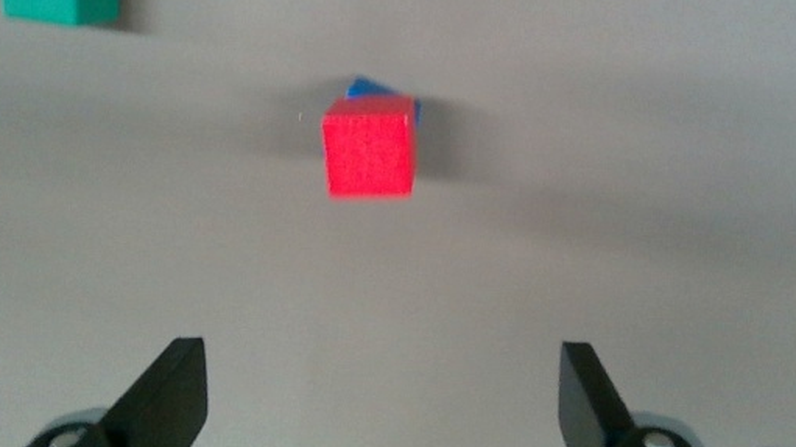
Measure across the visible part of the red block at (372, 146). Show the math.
True size: about 5.1 cm
Endpoints: (324, 146), (415, 146)
Size in pixels = 415 - 324 = 91 px
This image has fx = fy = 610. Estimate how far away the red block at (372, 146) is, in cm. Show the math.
Depth = focal length * true size / size in pixels = 610 * 5.1 / 91 = 34.2 cm
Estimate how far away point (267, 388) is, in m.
0.51
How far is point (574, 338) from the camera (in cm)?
48.4
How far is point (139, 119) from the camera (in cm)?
44.7
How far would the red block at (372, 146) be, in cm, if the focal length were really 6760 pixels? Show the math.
Depth = focal length * true size / size in pixels = 6760 * 5.1 / 91 = 378.9 cm
